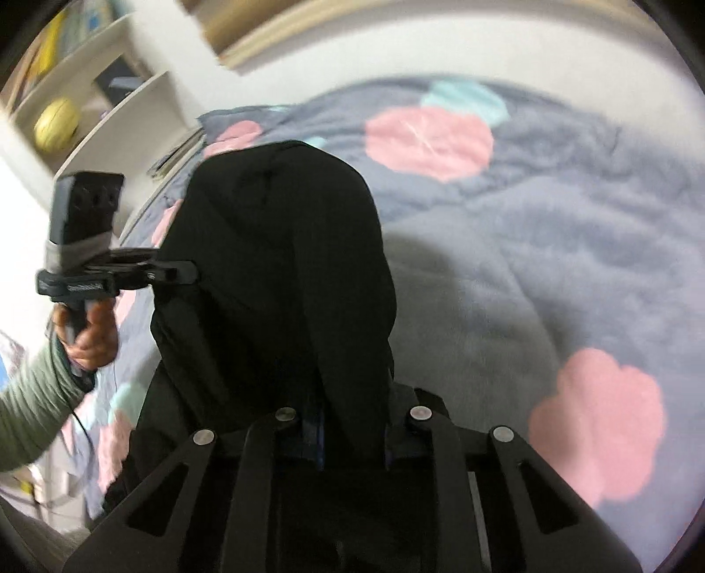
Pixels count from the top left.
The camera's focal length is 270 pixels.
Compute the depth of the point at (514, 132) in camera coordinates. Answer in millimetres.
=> Its depth is about 288 mm.
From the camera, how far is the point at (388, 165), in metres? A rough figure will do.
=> 0.36 m or so.
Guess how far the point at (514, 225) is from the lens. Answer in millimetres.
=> 247 mm.
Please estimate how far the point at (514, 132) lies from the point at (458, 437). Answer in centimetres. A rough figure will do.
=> ~41 cm
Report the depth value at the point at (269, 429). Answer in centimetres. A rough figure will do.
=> Its depth is about 7 cm.
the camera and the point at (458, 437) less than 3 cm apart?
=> Nope.
